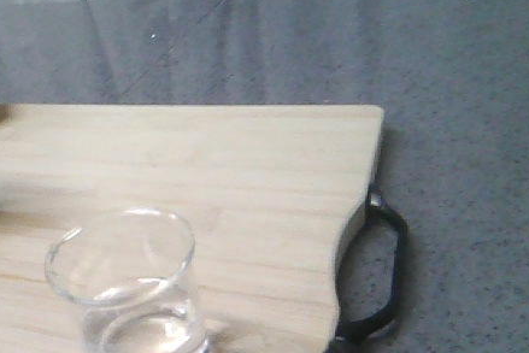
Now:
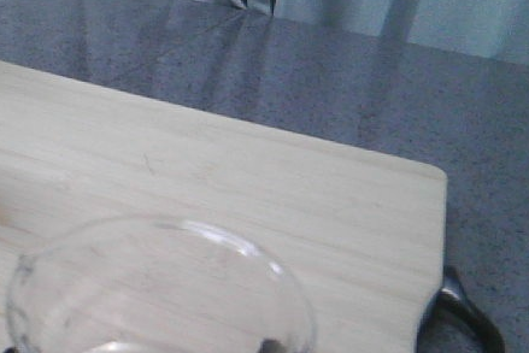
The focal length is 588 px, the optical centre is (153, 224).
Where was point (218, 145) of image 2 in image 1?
[203, 131]
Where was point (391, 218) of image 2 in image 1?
[332, 158]
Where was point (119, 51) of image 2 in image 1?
[126, 64]
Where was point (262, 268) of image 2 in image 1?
[178, 221]
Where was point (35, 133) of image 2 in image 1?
[67, 156]
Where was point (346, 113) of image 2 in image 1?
[317, 71]
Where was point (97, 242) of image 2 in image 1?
[93, 228]
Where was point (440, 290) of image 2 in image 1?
[366, 204]
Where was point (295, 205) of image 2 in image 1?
[260, 165]
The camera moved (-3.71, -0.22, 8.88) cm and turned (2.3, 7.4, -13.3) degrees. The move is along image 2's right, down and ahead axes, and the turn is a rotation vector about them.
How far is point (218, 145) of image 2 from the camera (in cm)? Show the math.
Same point in image 1: (203, 131)
Lens distortion: small
Corrected for the turn = (203, 131) rotated by (-2.3, -7.4, 13.3) degrees = (145, 160)
Disparity in x = 145 - 218 = -73 px
Pixels from centre = 145 - 153 = -8 px
Depth = (focal length · move right - pixels from centre · move ahead) / disparity = (588 · (-3.71) - (-8) · 8.88) / (-73) = (-2181.48 - (-71.04)) / (-73) = -2110.44 / (-73) = 28.9 cm
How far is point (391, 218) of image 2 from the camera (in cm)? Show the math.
Same point in image 1: (332, 158)
Lens distortion: small
Corrected for the turn = (332, 158) rotated by (-2.3, -7.4, 13.3) degrees = (259, 216)
Disparity in x = 259 - 391 = -132 px
Pixels from centre = 259 - 153 = 106 px
Depth = (focal length · move right - pixels from centre · move ahead) / disparity = (588 · (-3.71) - 106 · 8.88) / (-132) = (-2181.48 - 941.28) / (-132) = -3122.76 / (-132) = 23.7 cm
